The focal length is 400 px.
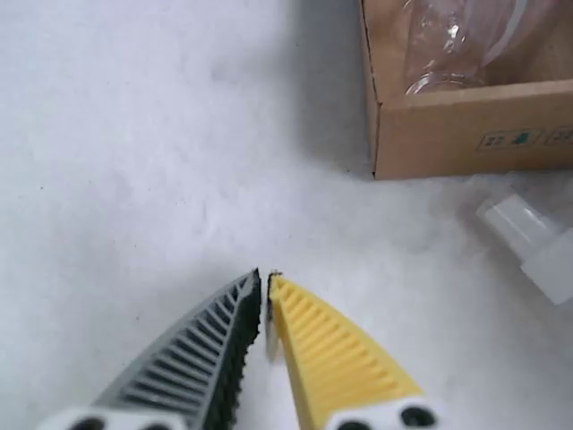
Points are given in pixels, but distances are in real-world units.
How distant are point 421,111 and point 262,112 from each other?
0.09m

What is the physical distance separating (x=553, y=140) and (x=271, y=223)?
108 millimetres

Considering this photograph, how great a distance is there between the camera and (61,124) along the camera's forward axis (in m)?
0.21

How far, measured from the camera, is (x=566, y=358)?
13.5cm

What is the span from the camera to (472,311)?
14.6 cm

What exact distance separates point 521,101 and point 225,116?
4.93 inches

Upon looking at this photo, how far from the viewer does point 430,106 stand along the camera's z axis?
0.12 m

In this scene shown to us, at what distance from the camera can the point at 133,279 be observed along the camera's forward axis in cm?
17.7

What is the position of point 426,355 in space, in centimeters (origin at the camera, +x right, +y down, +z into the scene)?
(5.0, 4.9, 14.4)

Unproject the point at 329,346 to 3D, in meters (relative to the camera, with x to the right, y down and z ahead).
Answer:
(0.011, 0.032, 0.100)

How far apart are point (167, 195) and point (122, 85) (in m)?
0.07

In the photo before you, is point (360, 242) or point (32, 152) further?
point (32, 152)

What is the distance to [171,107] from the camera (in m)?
0.20

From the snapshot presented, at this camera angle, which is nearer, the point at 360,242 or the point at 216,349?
the point at 216,349

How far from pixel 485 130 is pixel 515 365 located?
0.08 metres

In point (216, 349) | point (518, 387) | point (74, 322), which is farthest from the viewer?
point (74, 322)

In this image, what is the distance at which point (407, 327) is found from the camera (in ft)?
0.49

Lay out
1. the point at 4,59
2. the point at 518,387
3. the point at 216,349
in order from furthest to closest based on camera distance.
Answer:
1. the point at 4,59
2. the point at 518,387
3. the point at 216,349

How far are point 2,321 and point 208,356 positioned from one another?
0.469ft

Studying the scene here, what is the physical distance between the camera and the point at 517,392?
0.444ft

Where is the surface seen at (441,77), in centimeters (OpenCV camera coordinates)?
(6.8, -6.1, 17.8)

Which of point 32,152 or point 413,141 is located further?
point 32,152

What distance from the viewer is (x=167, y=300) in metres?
0.17
